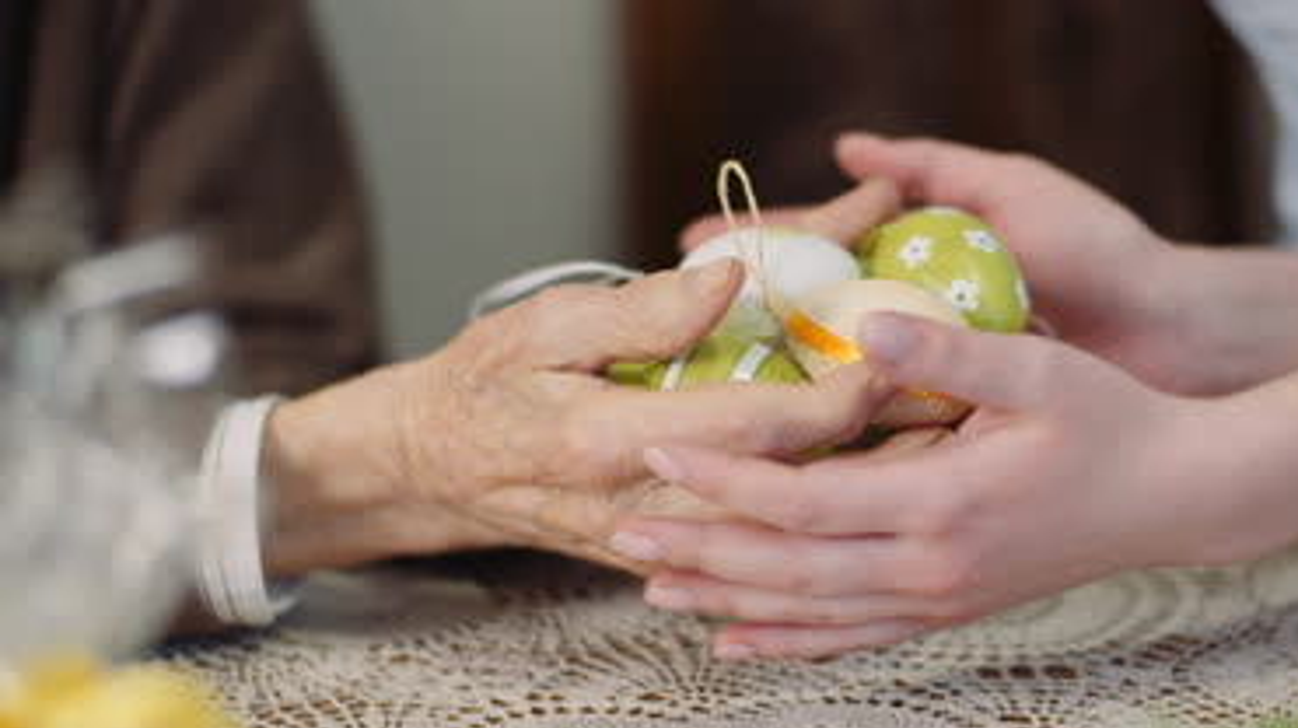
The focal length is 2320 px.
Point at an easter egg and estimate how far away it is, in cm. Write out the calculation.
Position in the image: (711, 365)
Edge pixels: (610, 372), (792, 362)
Size in pixels = √((792 − 610)² + (372 − 362)²) = 182 px
True size ≈ 5.5 cm
Depth = focal length × true size / size in pixels = 2320 × 5.5 / 182 = 70.1 cm
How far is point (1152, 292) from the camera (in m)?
0.89
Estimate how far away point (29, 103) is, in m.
0.95
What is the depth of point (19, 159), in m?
0.97
